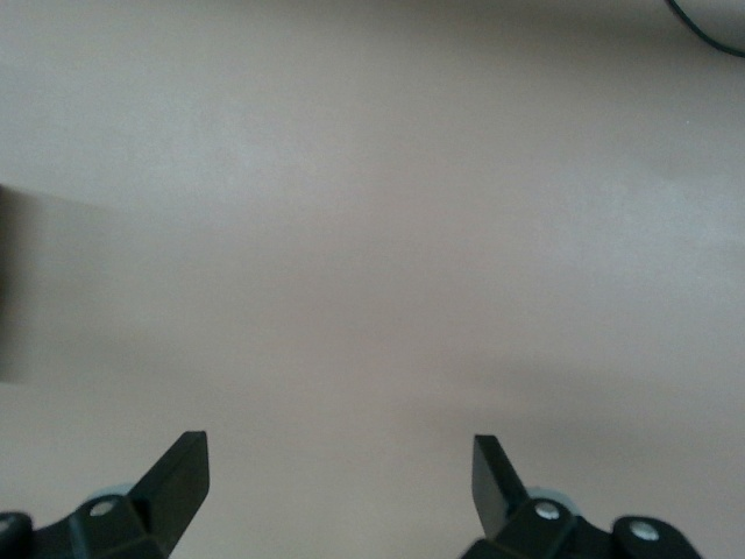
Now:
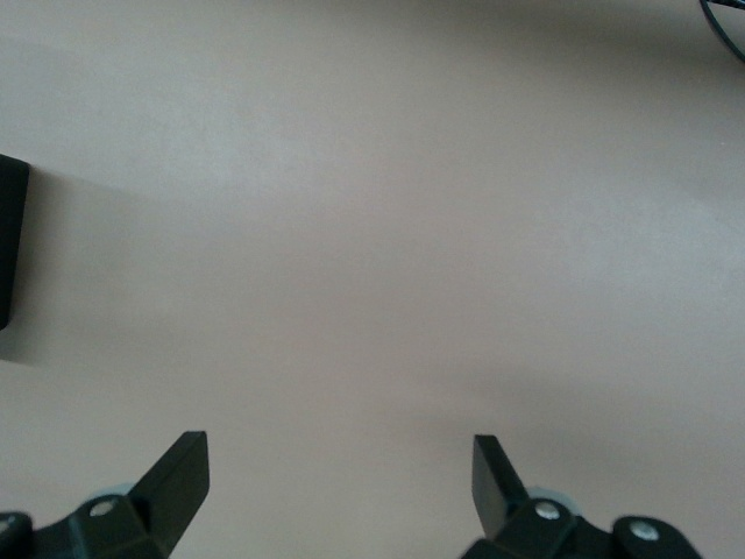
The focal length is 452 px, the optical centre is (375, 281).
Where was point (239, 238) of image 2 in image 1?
[210, 244]
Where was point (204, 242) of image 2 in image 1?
[176, 251]
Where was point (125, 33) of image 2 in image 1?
[84, 47]
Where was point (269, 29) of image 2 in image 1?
[227, 35]
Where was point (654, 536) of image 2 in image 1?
on the gripper
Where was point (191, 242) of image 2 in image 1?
[163, 252]
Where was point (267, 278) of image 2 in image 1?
[240, 283]
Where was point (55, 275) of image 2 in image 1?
[31, 292]
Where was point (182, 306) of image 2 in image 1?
[158, 316]
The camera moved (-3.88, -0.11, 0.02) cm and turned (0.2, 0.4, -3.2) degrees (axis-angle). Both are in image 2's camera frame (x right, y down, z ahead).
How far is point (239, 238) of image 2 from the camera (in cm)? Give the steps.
Same point in image 1: (210, 244)
Lens distortion: small
Corrected for the turn = (210, 244) rotated by (-0.2, -0.4, 3.2) degrees = (209, 236)
Disparity in x = 209 - 239 = -30 px
Pixels from centre = 209 - 375 = -166 px
Depth = (focal length * move right - pixels from centre * move ahead) / disparity = (452 * (-3.88) - (-166) * 0.02) / (-30) = (-1753.76 - (-3.32)) / (-30) = -1750.44 / (-30) = 58.3 cm
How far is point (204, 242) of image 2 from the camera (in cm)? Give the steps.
Same point in image 1: (176, 251)
Lens distortion: small
Corrected for the turn = (176, 251) rotated by (-0.2, -0.4, 3.2) degrees = (174, 241)
Disparity in x = 174 - 204 = -30 px
Pixels from centre = 174 - 375 = -201 px
Depth = (focal length * move right - pixels from centre * move ahead) / disparity = (452 * (-3.88) - (-201) * 0.02) / (-30) = (-1753.76 - (-4.02)) / (-30) = -1749.74 / (-30) = 58.3 cm
